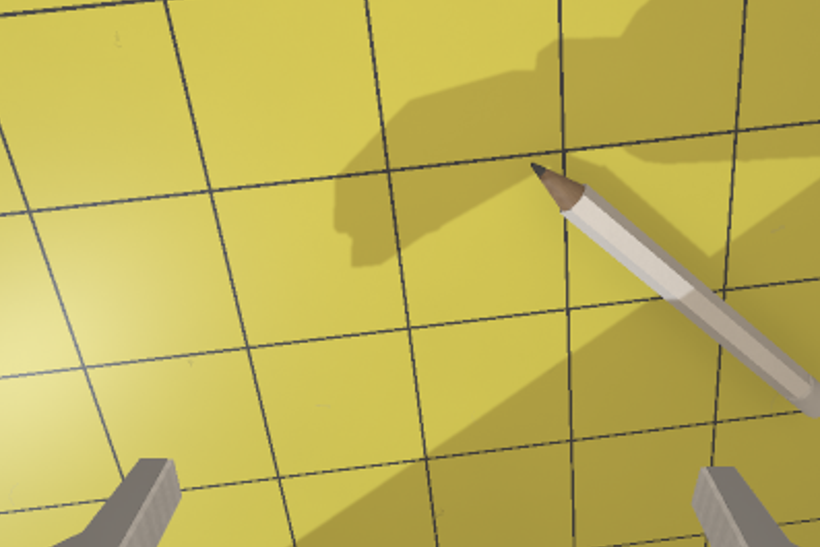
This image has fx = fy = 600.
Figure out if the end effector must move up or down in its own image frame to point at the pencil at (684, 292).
up
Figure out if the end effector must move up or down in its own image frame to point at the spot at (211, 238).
up
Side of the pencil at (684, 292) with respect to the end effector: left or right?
right
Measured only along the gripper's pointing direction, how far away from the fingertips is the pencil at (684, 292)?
5.0 centimeters
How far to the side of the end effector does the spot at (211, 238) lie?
5.6 centimeters left
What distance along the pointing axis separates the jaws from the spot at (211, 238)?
5.1 centimeters
